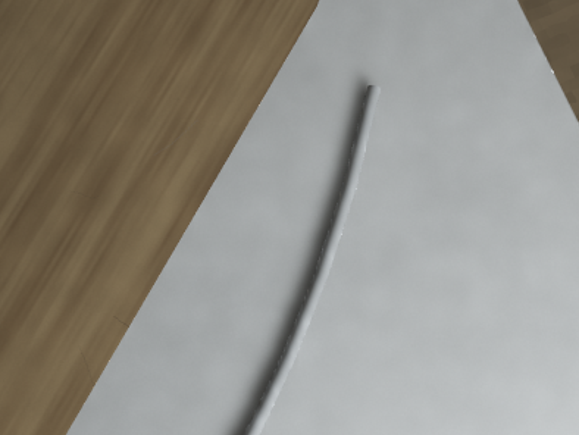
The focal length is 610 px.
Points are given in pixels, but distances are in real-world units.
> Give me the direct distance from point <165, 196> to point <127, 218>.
Taking depth into account, point <165, 196> and point <127, 218> are 2.0 cm apart.
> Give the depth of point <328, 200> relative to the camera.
The distance between the lens and point <328, 200> is 28.9 cm.
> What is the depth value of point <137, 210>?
In this image, the depth of point <137, 210> is roughly 27.4 cm.
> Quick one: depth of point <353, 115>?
The camera is separated from point <353, 115> by 29.8 cm.
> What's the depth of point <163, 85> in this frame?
The camera sees point <163, 85> at a depth of 28.5 cm.
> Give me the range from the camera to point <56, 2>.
From the lens, point <56, 2> is about 28.4 cm away.
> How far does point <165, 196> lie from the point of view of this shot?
Along the camera's viewing axis, point <165, 196> is 27.7 cm out.
